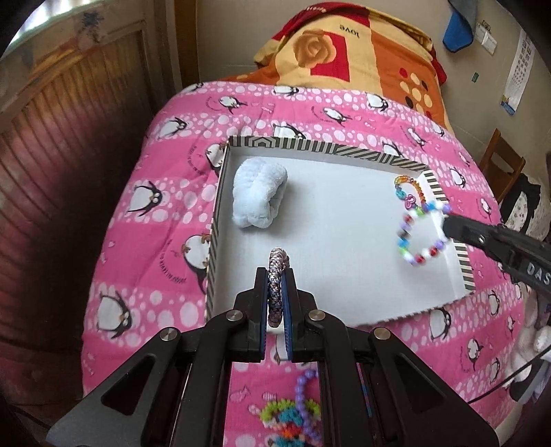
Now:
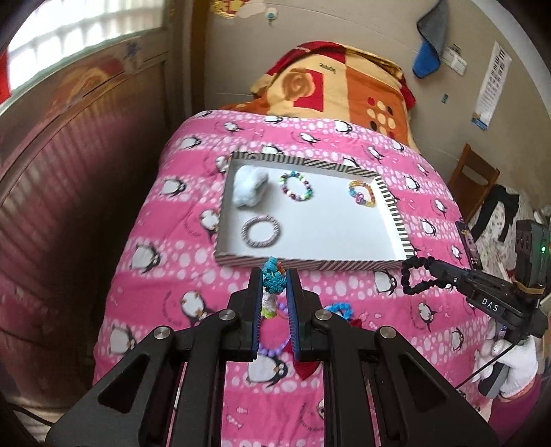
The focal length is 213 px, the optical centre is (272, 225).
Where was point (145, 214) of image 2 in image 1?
[109, 244]
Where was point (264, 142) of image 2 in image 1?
[276, 121]
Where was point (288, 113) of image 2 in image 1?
[304, 83]
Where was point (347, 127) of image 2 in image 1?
[381, 103]
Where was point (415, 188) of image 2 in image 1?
[461, 184]
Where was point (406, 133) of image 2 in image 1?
[442, 113]
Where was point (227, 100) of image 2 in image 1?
[225, 72]
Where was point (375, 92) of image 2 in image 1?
[407, 62]
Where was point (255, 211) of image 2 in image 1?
[269, 234]
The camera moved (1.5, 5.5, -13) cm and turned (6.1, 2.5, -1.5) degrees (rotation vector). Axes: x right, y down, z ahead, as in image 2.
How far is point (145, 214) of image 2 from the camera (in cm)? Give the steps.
Same point in image 1: (109, 244)
Lens distortion: too large to triangulate
Depth ≈ 31.0 cm
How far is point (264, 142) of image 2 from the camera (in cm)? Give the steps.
Same point in image 1: (276, 121)
Lens distortion: too large to triangulate
Depth ≈ 46.4 cm
